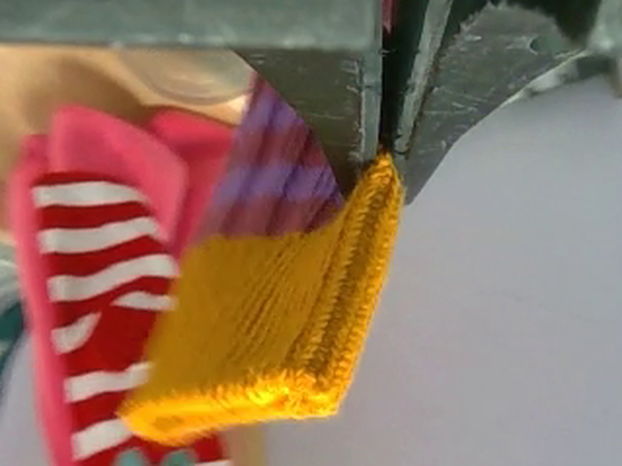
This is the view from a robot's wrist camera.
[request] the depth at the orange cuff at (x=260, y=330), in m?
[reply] 0.130 metres
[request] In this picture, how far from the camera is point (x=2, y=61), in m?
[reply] 0.564 metres
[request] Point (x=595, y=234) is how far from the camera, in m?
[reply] 0.577 metres
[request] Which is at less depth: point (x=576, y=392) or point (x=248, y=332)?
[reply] point (x=248, y=332)
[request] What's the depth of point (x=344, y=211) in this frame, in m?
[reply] 0.128 metres
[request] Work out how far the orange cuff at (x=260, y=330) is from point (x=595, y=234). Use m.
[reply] 0.501 metres
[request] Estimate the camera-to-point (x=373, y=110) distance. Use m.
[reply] 0.098 metres
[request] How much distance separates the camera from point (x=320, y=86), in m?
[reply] 0.090 metres
